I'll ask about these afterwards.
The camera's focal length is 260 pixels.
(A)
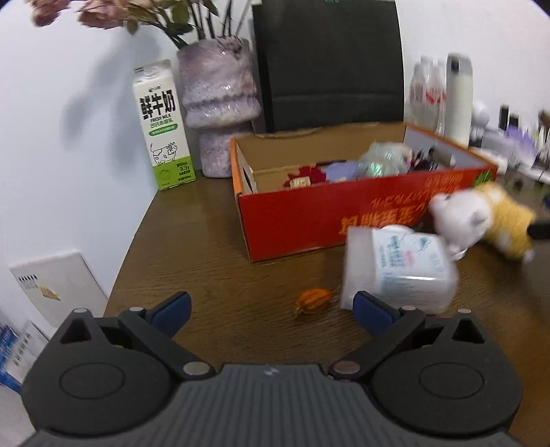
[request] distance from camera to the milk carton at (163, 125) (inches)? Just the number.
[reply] 15.1
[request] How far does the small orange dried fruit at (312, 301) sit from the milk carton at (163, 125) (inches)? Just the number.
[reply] 14.8
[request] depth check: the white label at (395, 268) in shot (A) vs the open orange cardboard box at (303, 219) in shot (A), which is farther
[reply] open orange cardboard box
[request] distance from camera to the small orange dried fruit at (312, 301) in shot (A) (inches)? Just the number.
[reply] 7.1
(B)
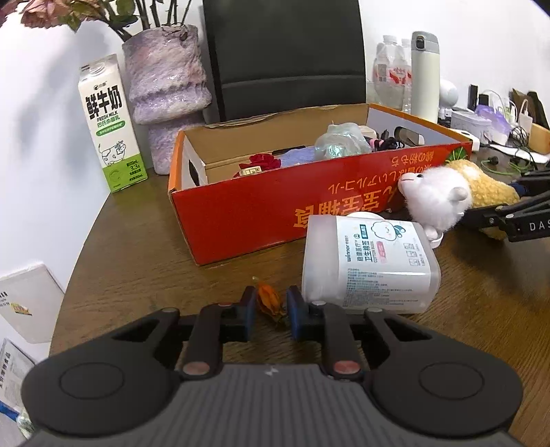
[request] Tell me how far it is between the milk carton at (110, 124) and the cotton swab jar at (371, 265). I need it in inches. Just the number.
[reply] 16.3
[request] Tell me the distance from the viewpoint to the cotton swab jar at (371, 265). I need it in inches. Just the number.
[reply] 5.2
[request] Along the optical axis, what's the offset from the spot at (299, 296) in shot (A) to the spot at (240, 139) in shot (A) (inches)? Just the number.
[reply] 8.2
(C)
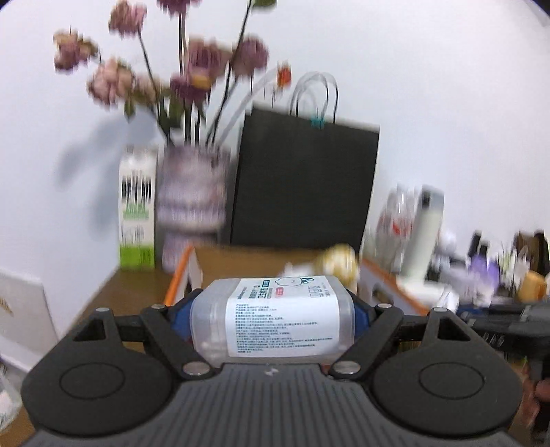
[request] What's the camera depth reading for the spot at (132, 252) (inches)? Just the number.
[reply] 17.6
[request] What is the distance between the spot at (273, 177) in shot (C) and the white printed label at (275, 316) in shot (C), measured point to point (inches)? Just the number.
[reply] 14.8
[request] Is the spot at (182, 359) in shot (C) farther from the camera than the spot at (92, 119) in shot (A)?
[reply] no
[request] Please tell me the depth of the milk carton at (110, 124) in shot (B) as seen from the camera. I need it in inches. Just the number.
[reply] 12.8
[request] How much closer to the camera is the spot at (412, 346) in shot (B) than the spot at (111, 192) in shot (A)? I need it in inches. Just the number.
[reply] 18.2
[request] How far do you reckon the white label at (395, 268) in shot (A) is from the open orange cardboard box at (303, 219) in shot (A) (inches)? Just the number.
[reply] 3.7
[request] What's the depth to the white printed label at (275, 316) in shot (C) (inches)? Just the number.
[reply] 3.8
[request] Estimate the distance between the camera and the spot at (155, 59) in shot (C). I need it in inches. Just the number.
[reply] 17.4
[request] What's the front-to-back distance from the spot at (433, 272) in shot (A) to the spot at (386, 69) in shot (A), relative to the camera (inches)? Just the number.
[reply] 8.6
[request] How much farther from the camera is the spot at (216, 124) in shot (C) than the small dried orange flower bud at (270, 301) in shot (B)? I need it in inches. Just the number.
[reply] 9.0
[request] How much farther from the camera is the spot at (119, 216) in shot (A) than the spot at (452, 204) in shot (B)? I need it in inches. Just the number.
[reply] 15.5
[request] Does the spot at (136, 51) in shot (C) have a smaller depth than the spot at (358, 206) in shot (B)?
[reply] no
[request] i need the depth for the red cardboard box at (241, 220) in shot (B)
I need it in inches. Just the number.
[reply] 7.6
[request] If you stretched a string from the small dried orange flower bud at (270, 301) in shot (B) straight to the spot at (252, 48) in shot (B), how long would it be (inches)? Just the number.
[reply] 14.4
